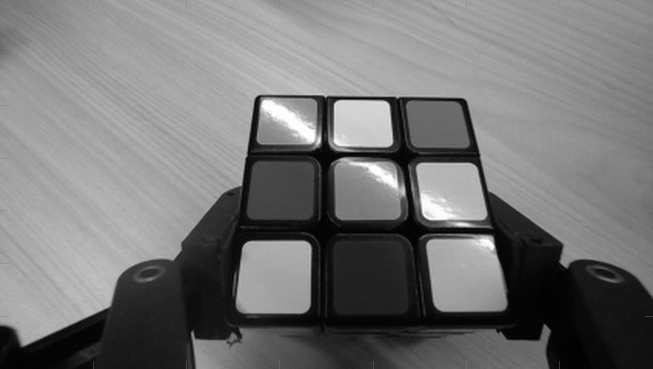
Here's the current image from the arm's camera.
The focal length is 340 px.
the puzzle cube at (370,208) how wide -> Approximately 5.1 centimetres.
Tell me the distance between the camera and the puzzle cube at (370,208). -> Somewhere near 6.8 centimetres.
